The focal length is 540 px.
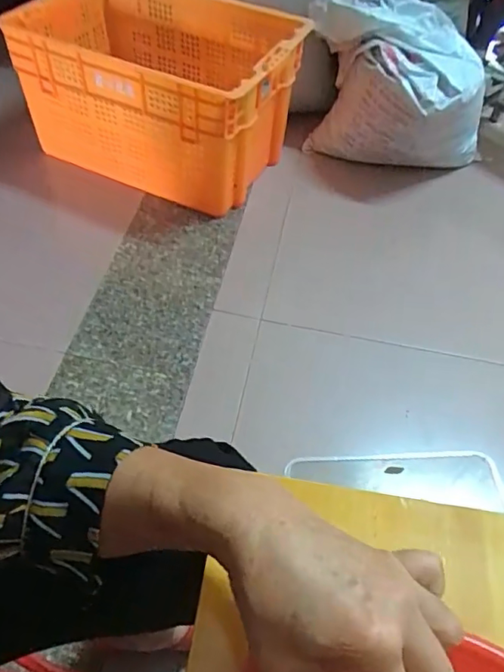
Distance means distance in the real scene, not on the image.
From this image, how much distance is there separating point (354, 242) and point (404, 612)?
1315mm

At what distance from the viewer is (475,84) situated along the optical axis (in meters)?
1.28

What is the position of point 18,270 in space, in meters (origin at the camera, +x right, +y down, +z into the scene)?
(-0.634, -0.176, 1.452)

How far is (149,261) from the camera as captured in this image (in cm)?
119.5

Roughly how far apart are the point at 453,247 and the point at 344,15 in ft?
2.01

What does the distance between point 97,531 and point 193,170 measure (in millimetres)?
1026

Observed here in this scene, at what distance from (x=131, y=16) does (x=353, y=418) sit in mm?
1163

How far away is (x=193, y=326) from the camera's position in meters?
1.09

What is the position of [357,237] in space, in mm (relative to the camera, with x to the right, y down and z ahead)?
(285, -265, 1469)

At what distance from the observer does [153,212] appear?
1287mm

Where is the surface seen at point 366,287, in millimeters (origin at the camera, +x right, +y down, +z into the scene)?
(304, -128, 1439)

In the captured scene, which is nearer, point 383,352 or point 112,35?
point 383,352

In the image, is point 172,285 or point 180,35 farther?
point 180,35

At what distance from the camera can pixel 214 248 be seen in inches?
48.47

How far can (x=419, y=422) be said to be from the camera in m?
1.12

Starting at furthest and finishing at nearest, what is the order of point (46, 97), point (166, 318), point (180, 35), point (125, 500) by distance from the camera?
point (180, 35)
point (46, 97)
point (166, 318)
point (125, 500)

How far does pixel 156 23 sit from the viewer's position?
1.39 m

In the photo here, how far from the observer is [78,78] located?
115.3 centimetres

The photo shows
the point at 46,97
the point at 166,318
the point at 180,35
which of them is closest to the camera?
the point at 166,318

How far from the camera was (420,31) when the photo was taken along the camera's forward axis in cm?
132.7

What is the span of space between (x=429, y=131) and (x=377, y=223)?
0.823 feet

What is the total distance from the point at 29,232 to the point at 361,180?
909 millimetres

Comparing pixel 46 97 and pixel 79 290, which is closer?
pixel 46 97
